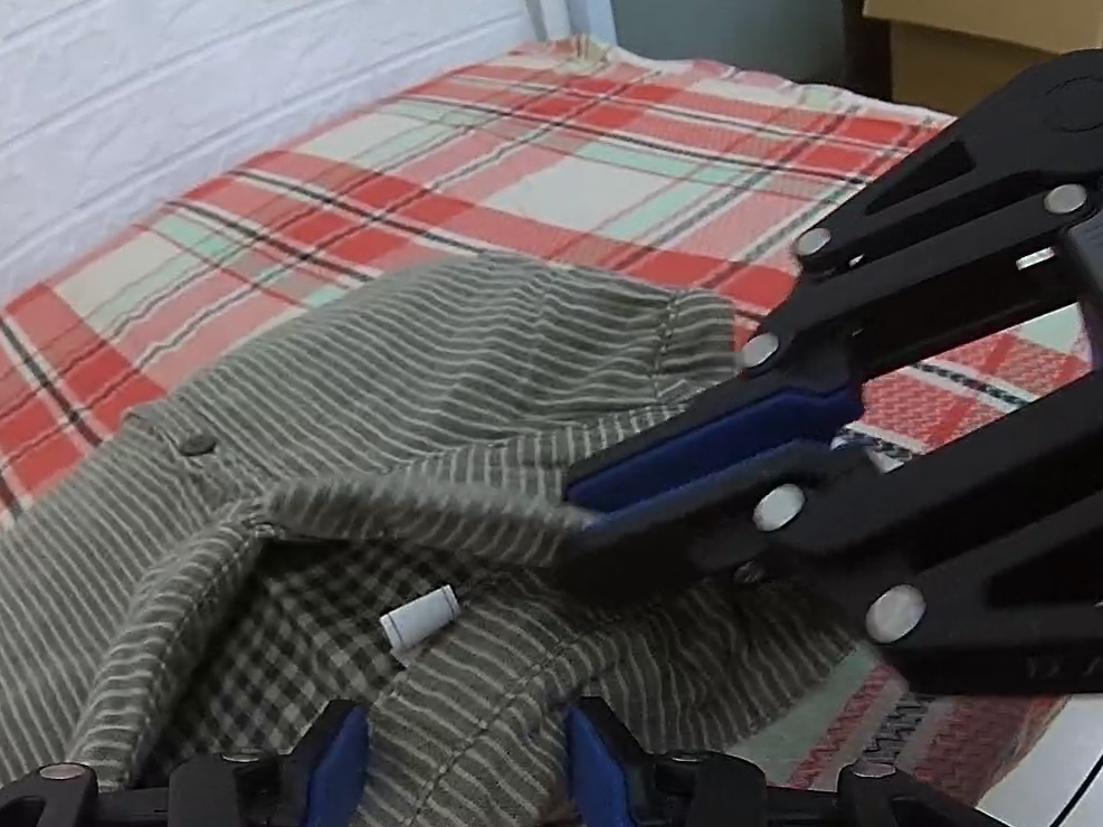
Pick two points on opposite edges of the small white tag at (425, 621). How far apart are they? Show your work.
Actual span: about 1.6 cm
Endpoints: (387, 642), (460, 604)
Span in the image = sqrt((460 - 387)^2 + (642 - 604)^2) = 82 px
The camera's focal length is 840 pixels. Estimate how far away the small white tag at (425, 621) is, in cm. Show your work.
Distance from the camera = focal length * actual span / span in the image = 840 * 1.6 / 82 = 16.4 cm
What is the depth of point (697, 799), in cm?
9.4
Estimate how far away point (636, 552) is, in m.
0.145
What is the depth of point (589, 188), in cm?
43.9
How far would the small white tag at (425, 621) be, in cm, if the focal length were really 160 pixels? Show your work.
Distance from the camera = focal length * actual span / span in the image = 160 * 1.6 / 82 = 3.1 cm
